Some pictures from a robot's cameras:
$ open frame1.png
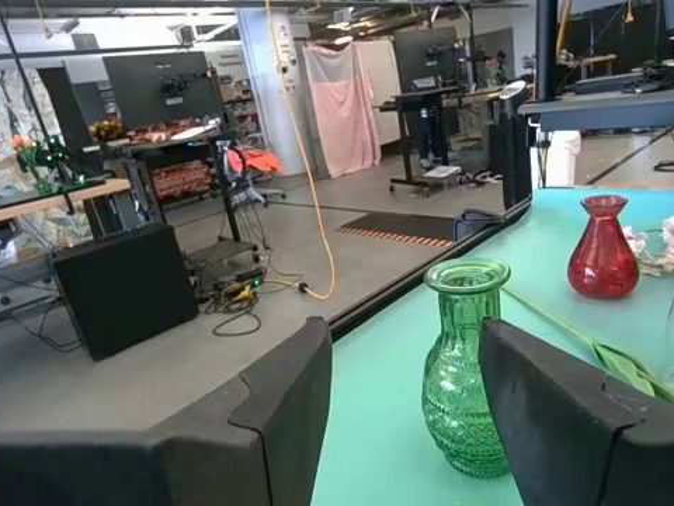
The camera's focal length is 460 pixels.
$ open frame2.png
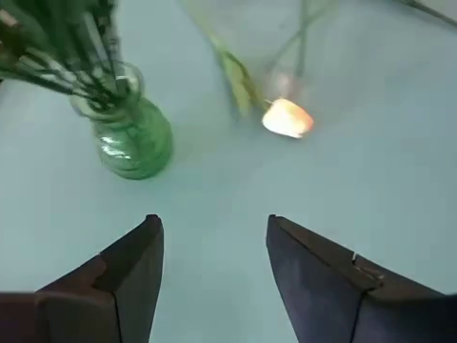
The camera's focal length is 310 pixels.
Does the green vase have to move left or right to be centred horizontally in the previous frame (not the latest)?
left
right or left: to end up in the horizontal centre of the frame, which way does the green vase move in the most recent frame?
right
